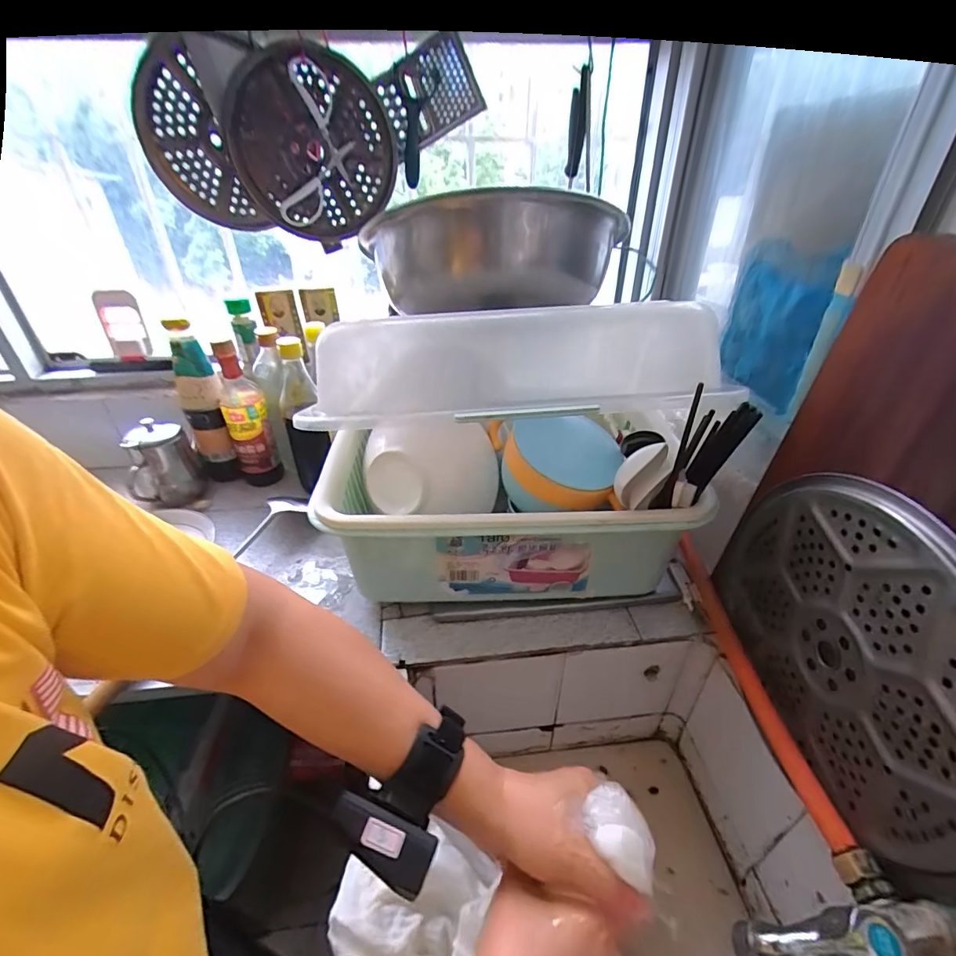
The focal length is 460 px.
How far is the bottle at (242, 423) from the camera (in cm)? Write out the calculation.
Opposite edges: (226, 340), (264, 487)
Real span: about 23.7 cm
Span in pixels = sqrt((264 - 226)^2 + (487 - 340)^2) = 152 px
Distance from the camera = focal length * real span / span in pixels = 460 * 23.7 / 152 = 71.7 cm
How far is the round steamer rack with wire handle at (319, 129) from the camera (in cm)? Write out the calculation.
Opposite edges: (308, 40), (309, 240)
Real span: about 26.2 cm
Span in pixels = sqrt((309 - 308)^2 + (240 - 40)^2) = 200 px
Distance from the camera = focal length * real span / span in pixels = 460 * 26.2 / 200 = 60.3 cm
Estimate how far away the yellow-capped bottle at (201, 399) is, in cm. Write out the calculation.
Opposite edges: (182, 318), (220, 481)
Real span: about 25.9 cm
Span in pixels = sqrt((220 - 182)^2 + (481 - 318)^2) = 167 px
Distance from the camera = focal length * real span / span in pixels = 460 * 25.9 / 167 = 71.3 cm
